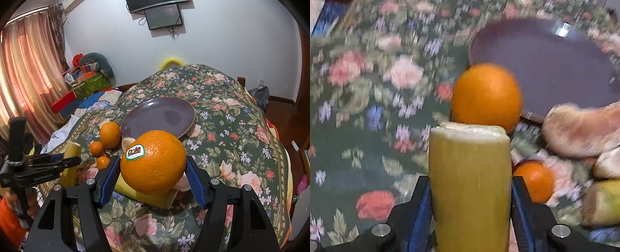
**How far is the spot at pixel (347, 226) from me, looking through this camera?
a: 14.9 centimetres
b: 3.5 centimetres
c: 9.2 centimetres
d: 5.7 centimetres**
a

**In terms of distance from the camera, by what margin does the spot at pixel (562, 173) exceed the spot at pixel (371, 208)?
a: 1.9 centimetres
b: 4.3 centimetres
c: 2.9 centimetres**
b

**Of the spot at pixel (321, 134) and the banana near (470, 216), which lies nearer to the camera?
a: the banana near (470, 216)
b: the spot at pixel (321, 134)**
a

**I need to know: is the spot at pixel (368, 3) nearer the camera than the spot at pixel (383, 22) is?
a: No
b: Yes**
a

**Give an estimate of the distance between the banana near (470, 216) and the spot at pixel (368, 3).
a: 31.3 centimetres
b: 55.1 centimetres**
b

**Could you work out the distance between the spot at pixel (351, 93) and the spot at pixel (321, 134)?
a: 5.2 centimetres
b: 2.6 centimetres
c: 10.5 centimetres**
a

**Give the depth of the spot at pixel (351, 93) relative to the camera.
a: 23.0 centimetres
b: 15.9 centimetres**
a

